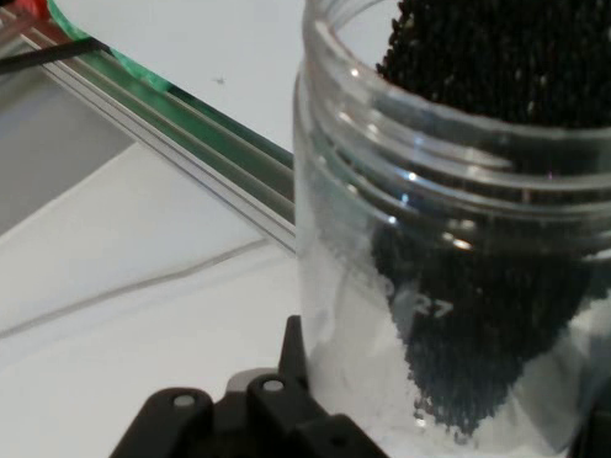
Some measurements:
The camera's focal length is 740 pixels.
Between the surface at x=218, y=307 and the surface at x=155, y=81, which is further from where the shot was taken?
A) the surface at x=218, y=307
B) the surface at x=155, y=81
B
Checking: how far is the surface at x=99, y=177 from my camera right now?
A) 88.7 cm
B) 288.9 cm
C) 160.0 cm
A
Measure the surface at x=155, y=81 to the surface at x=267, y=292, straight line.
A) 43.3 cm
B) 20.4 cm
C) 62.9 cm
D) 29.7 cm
D
